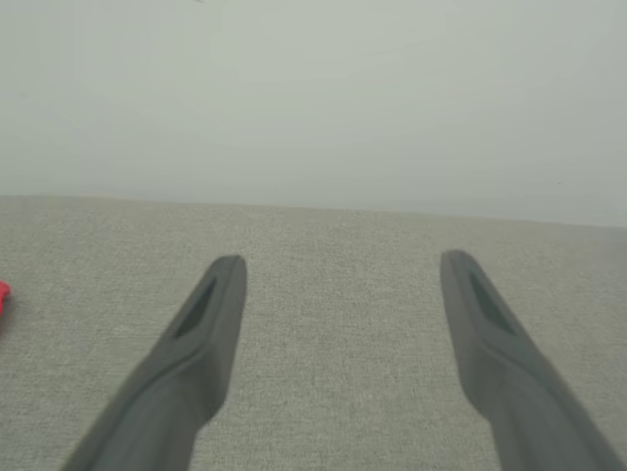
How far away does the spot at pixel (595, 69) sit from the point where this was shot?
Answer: Approximately 577 mm.
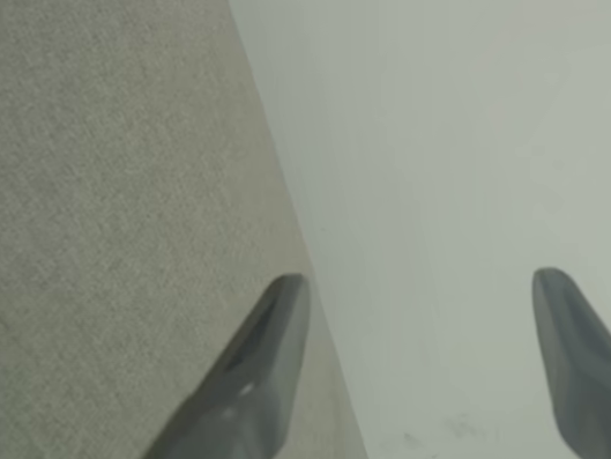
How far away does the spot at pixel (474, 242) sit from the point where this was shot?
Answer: Approximately 698 mm.
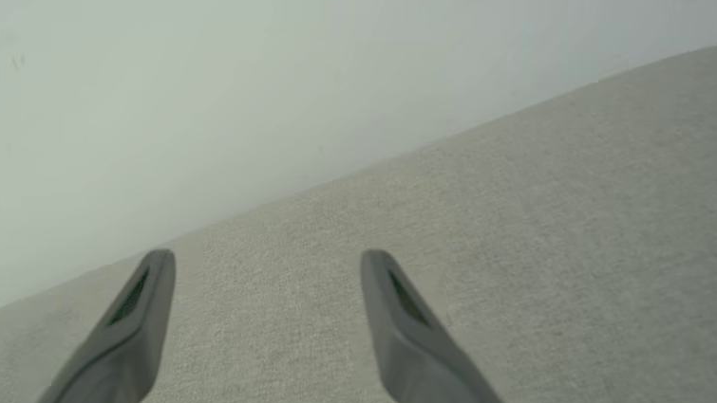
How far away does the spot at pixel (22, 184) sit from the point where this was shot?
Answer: Approximately 631 mm.
